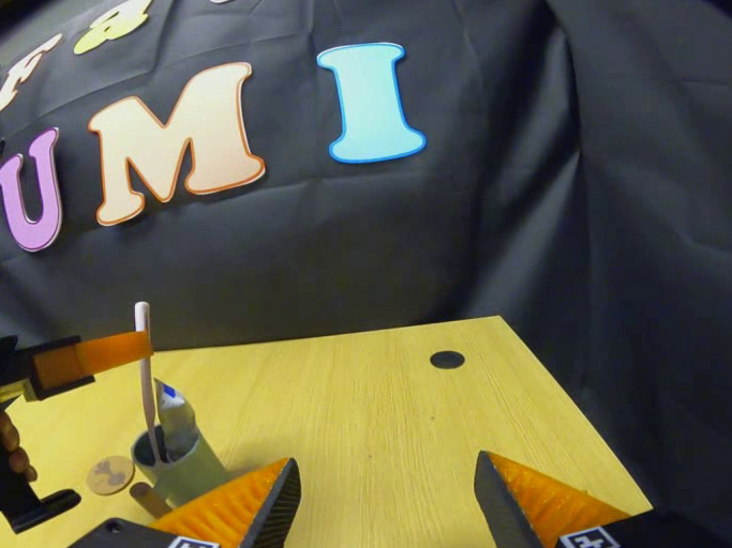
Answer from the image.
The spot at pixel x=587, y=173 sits 0.591 meters from the camera.
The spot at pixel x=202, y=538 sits 0.063 meters from the camera.
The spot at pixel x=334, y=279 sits 0.646 meters from the camera.
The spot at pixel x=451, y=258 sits 0.645 meters from the camera.
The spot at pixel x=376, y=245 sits 0.630 meters from the camera.
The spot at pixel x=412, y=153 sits 0.580 meters from the camera.
